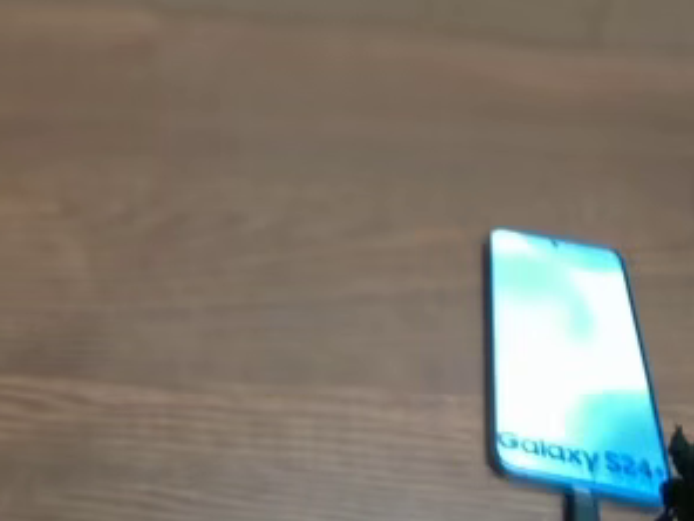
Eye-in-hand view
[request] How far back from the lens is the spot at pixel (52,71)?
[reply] About 51.1 cm
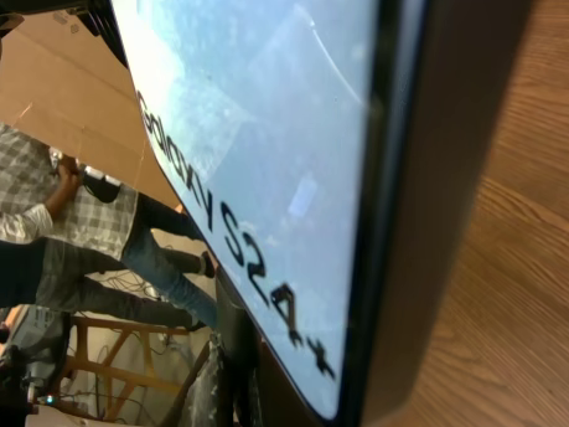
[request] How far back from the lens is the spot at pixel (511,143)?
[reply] About 49.7 cm
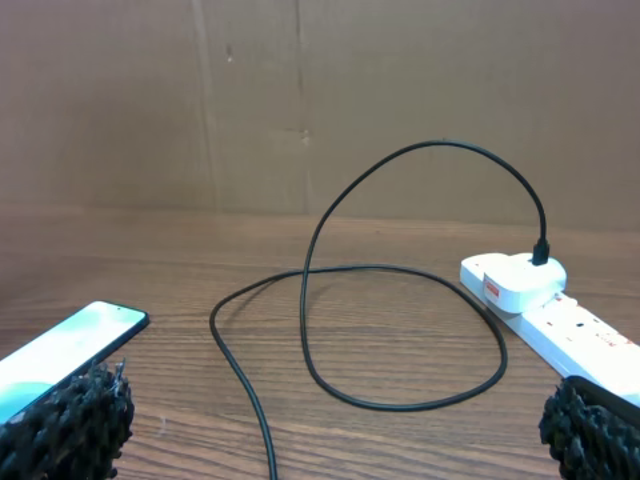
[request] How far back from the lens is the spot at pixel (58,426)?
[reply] About 7.4 cm
